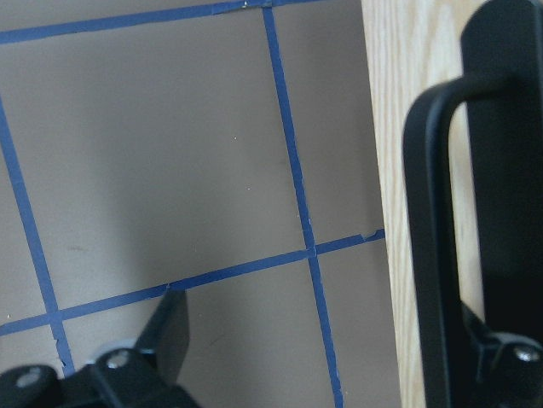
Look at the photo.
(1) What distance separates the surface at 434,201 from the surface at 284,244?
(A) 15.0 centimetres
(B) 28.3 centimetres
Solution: (B) 28.3 centimetres
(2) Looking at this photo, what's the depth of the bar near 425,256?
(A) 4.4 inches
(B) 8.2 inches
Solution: (A) 4.4 inches
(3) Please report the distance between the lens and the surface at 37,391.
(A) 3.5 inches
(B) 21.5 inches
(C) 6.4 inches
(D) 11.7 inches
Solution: (A) 3.5 inches
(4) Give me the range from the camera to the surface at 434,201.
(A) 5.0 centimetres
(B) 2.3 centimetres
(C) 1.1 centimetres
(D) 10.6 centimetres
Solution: (D) 10.6 centimetres
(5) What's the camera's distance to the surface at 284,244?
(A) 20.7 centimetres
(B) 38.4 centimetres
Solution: (B) 38.4 centimetres
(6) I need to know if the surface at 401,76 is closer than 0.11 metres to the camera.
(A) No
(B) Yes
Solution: (A) No
